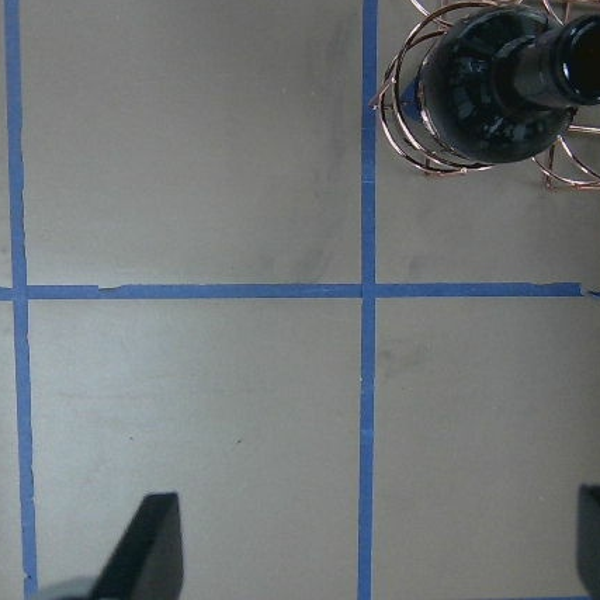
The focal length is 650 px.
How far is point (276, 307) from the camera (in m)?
0.462
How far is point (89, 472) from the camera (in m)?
0.467
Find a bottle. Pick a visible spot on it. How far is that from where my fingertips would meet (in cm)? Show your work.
Where the fingertips would meet: at (375, 503), depth ≈ 16.0 cm
Bottle: at (502, 83), depth ≈ 26.4 cm
Ahead = object depth − fingertip depth = 26.4 − 16.0 = 10.4 cm
Right of the fingertips ≈ 5.9 cm
Down from the fingertips ≈ -13.1 cm
Total distance = √(ahead² + right² + down²) = √(10.4² + 5.9² + (-13.1)²) = 17.7 cm
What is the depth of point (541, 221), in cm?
46.3
